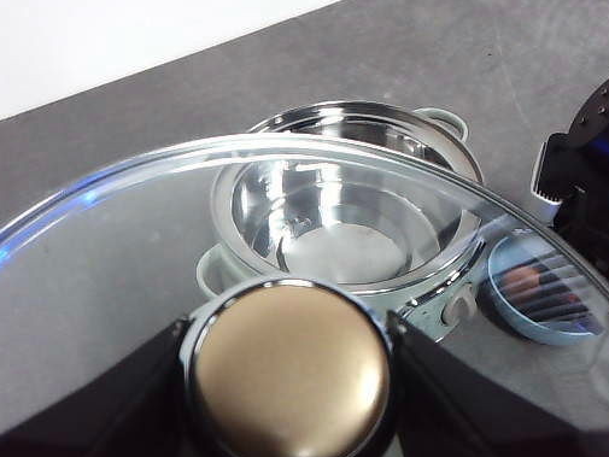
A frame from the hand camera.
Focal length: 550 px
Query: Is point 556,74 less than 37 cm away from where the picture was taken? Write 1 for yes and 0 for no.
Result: 0
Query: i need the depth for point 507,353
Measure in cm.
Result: 51.1 cm.
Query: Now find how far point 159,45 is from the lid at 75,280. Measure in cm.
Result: 44.2 cm.
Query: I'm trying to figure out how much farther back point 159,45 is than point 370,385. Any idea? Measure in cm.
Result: 75.8 cm.
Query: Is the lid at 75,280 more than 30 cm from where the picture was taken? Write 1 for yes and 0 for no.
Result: 1
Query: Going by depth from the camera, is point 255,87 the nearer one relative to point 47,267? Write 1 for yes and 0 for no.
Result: 0
